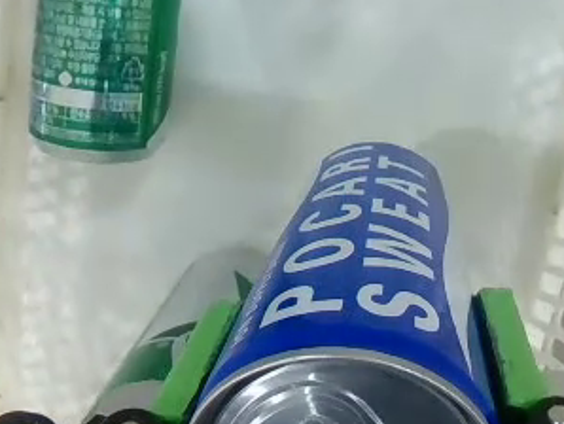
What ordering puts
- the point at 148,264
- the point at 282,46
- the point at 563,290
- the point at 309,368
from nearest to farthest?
the point at 309,368, the point at 563,290, the point at 282,46, the point at 148,264

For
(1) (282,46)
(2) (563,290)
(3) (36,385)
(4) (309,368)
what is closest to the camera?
(4) (309,368)

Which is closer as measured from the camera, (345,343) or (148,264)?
(345,343)

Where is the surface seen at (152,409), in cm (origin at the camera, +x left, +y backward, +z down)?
(2.1, -10.8, 3.2)

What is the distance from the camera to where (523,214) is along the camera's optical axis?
26.1 cm

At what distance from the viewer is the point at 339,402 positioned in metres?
0.102

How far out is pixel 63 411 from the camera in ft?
1.071

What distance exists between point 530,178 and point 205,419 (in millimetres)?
193

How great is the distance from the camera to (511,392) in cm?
10.7

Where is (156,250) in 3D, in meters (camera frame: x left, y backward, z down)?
(0.054, -0.289, 0.017)

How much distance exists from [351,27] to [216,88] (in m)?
0.057

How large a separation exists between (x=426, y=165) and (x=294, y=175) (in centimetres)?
8.2

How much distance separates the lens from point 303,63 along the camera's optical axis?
25.5 centimetres

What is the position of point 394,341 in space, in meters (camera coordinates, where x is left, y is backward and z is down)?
(-0.017, -0.102, 0.020)

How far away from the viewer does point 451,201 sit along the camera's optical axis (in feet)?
0.866

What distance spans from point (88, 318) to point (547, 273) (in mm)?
200

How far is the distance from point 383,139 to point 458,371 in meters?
0.167

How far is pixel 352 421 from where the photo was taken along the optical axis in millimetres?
102

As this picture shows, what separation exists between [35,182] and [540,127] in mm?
212

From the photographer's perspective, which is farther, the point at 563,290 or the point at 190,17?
the point at 190,17

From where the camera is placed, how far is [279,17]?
25.0 centimetres

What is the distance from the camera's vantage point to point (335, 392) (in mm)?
101

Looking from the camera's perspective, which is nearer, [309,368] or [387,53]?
[309,368]
